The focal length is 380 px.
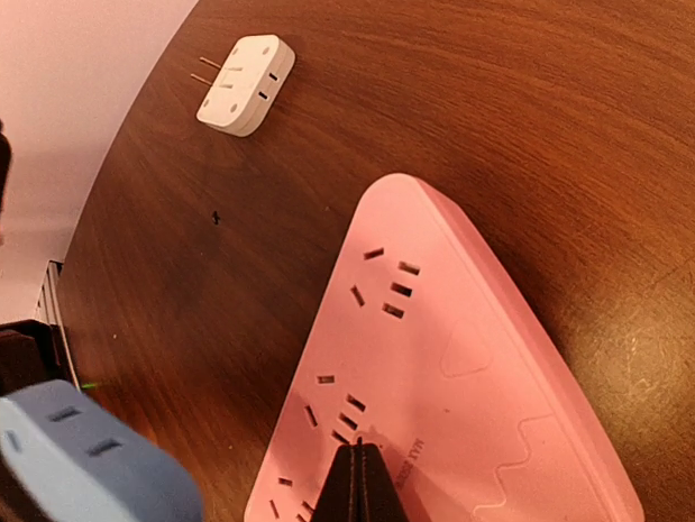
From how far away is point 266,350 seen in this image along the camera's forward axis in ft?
0.57

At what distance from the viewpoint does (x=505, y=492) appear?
69 mm

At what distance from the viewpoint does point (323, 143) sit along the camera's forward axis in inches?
7.03

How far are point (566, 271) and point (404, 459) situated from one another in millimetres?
78

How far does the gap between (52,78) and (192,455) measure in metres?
0.40

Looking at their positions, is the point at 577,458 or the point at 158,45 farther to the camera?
the point at 158,45

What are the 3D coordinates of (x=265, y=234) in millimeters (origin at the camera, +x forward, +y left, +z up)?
(187, 41, 13)

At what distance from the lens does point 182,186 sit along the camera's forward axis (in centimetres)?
24.3

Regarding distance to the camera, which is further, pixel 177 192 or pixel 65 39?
pixel 65 39

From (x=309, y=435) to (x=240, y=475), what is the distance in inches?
3.41

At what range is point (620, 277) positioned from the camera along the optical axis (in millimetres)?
101

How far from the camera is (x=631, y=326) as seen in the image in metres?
0.10

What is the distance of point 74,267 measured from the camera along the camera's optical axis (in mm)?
354

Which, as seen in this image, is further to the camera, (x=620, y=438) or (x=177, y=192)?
(x=177, y=192)

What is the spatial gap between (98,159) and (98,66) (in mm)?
109

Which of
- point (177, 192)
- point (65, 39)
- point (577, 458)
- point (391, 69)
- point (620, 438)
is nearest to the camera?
point (577, 458)

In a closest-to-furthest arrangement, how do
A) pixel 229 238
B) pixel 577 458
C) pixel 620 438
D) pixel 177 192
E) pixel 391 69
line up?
pixel 577 458 → pixel 620 438 → pixel 391 69 → pixel 229 238 → pixel 177 192

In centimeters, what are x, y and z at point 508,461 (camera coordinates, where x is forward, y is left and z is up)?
(7.1, -3.5, -4.5)

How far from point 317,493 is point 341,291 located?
0.07 m

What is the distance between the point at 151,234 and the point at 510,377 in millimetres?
259

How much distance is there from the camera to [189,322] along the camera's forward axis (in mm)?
209

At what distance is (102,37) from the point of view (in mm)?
304

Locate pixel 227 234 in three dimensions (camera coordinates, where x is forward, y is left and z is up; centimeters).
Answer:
(20.4, 6.7, 1.5)
